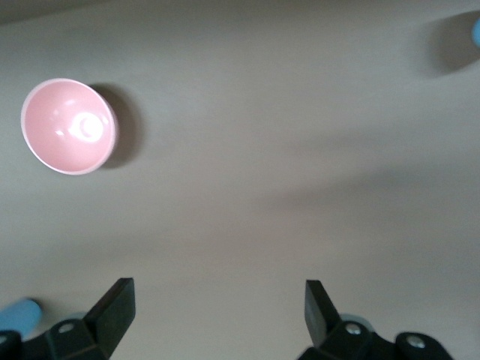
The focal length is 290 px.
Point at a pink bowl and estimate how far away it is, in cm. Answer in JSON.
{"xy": [69, 123], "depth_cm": 45.2}
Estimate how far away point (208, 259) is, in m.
0.512
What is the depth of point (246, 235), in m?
0.499
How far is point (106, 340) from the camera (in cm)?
11.9
